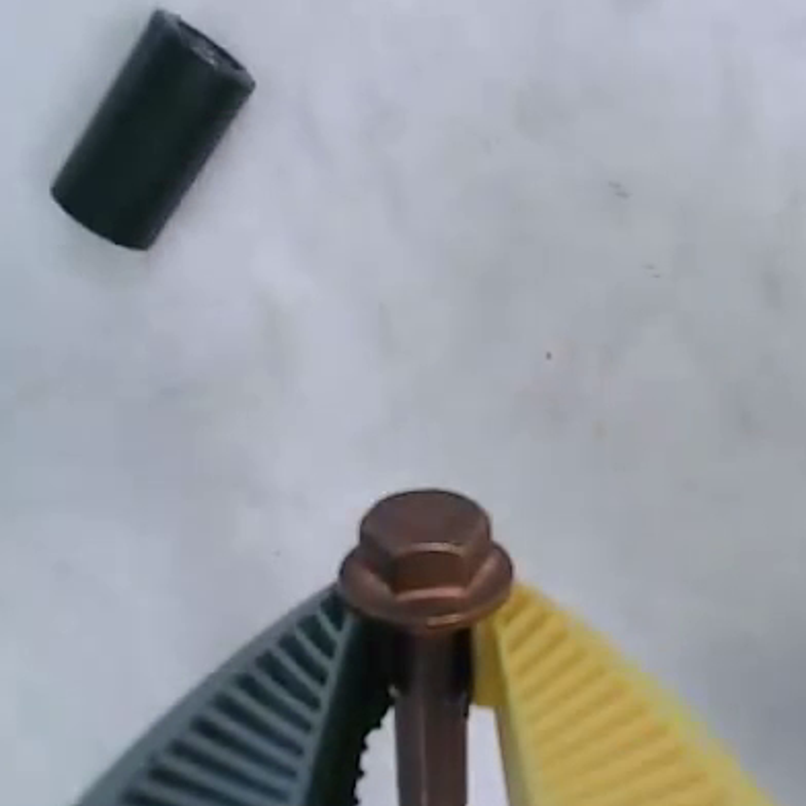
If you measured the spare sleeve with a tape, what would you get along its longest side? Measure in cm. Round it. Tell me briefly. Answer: About 4 centimetres.
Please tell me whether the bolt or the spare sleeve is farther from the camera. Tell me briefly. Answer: Probably the spare sleeve.
